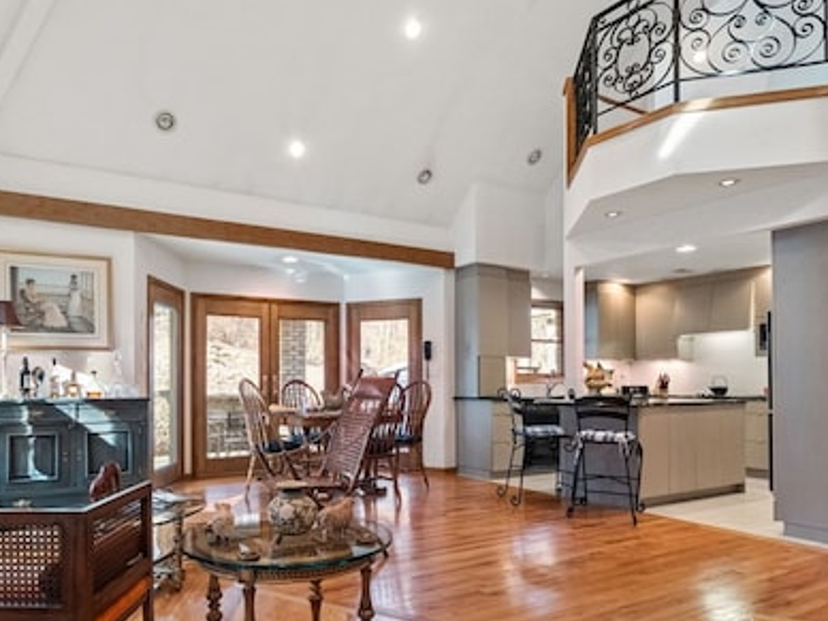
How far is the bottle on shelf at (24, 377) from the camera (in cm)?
471.5
